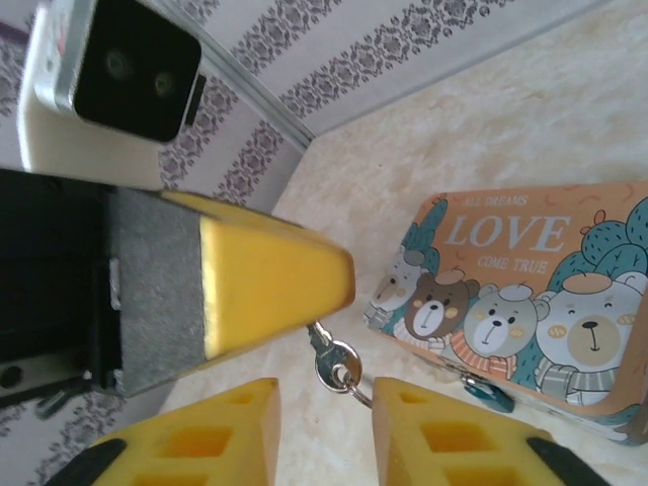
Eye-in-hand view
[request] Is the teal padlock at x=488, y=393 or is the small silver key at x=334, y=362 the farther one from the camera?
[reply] the teal padlock
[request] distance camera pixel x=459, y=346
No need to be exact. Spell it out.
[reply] nine inches
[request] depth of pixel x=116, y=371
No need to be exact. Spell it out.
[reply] five inches
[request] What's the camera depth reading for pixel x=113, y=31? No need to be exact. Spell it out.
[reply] five inches
